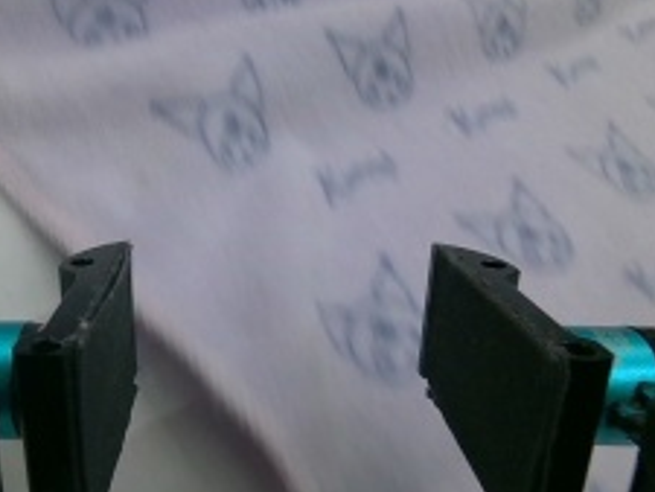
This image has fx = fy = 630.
Say which is nearer to the lens: the spot at (621,286) or the pink hem @ (39,211). Answer in a sentence.
I'd say the pink hem @ (39,211).

I want to know how far the spot at (65,240) is from the camera. (in centimeters) Roughly is fine. Answer in a sentence.
It's about 12cm away.

delta depth the spot at (109,82) vs the spot at (181,286) in centimeters? Roughly is fine. Tell me briefly.
3cm farther.

Estimate the camera's range to the spot at (4,231). (in centimeters) Roughly is fine. Tell me briefly.
Roughly 12cm from the viewpoint.

What is the depth value of the spot at (461,475) in centimeters? Roughly is fine. Tell me briefly.
Roughly 12cm.

How far is the pink hem @ (39,211) away from the spot at (269,283) in centimeters? Roughly is fine. Tell me briefly.
Straight line: 5cm.

Please tell me the depth of the spot at (269,283) as seen from the camera. (in centimeters) Roughly is fine. Answer in a sentence.
The camera is 12cm from the spot at (269,283).

